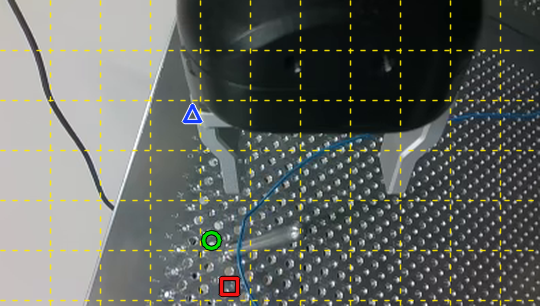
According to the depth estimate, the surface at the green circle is 0.40 metres from the camera.
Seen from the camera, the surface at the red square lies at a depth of 0.39 metres.
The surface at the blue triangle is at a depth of 0.43 metres.
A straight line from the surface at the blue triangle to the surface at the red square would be 0.18 metres long.
